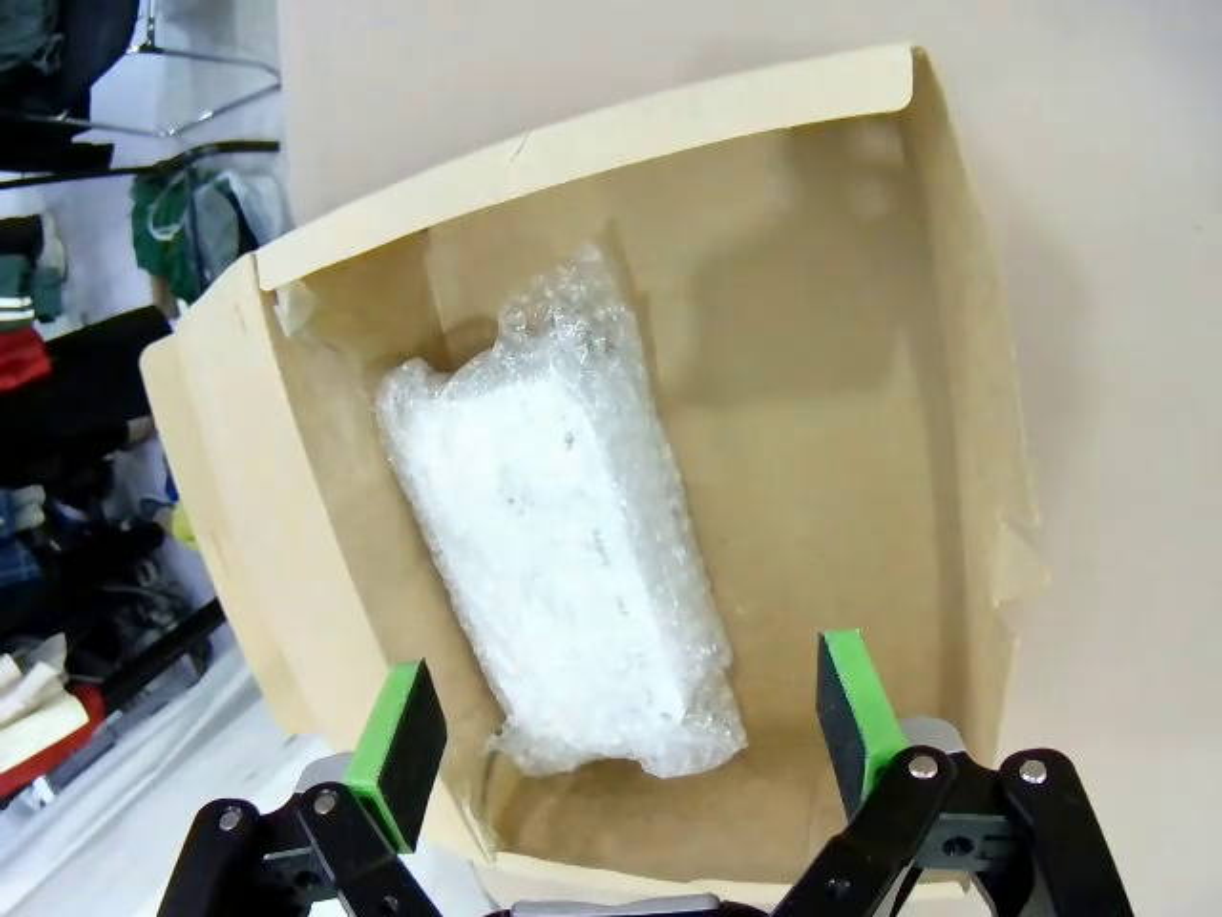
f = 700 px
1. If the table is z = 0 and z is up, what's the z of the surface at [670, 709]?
around 55 mm
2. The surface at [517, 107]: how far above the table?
around 0 mm
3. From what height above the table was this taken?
around 230 mm
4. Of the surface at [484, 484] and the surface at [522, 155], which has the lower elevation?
the surface at [484, 484]
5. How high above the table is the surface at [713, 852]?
around 73 mm
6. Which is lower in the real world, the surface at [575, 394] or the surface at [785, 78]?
the surface at [575, 394]
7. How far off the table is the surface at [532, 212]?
around 0 mm
